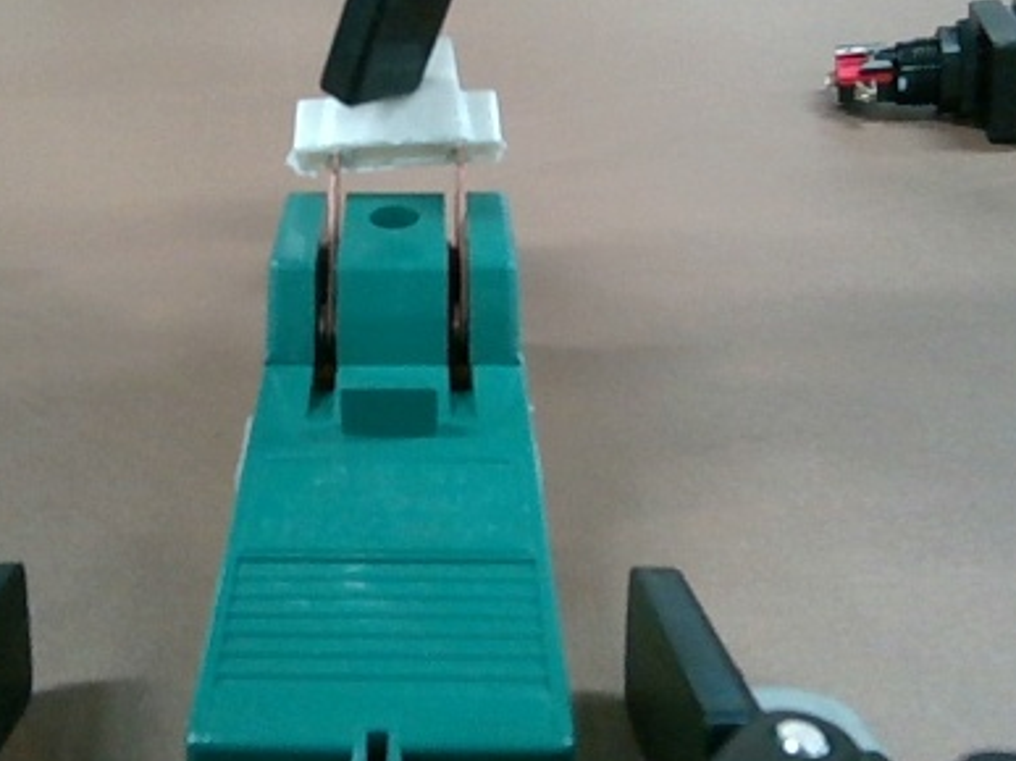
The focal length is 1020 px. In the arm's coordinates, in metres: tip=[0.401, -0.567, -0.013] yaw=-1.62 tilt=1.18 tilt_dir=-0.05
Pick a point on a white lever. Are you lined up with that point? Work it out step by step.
White lever: pixel (389, 132)
Spot straight below the gripper: (327, 624)
Gap right in the image ≈ 0.012 m
Gap up in the image ≈ 0.065 m
Image right, in the arm's axes = (cos(yaw), sin(yaw)) = (cos(-1.62), sin(-1.62)) = (-0.049, -0.999)
Image up, in the arm's axes = (-sin(yaw), cos(yaw)) = (0.999, -0.049)
Move = gap right × image right + gap up × image up = 0.012 × (-0.049, -0.999) + 0.065 × (0.999, -0.049) = (0.064, -0.015) m
New position = tip + move = (0.401, -0.567) + (0.064, -0.015) = (0.465, -0.582) m
Length of the move = √(0.064² + (-0.015)²) = 0.066 m
Lined up (within 0.02 m)? 0.066 ≥ 0.02, so no
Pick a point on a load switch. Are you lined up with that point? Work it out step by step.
Load switch: pixel (384, 573)
Spot straight below the gripper: (327, 624)
Gap right in the image ≈ 0.010 m
Gap up in the image ≈ -0.024 m, ignoring height (the point only appears above the landing spot because of the viewpoint)
Image right, in the arm's axes = (cos(yaw), sin(yaw)) = (cos(-1.62), sin(-1.62)) = (-0.049, -0.999)
Image up, in the arm's axes = (-sin(yaw), cos(yaw)) = (0.999, -0.049)
Move = gap right × image right + gap up × image up = 0.010 × (-0.049, -0.999) + (-0.024) × (0.999, -0.049) = (-0.024, -0.009) m
New position = tip + move = (0.401, -0.567) + (-0.024, -0.009) = (0.377, -0.576) m
Length of the move = √((-0.024)² + (-0.009)²) = 0.026 m
Lined up (within 0.02 m)? 0.026 ≥ 0.02, so no
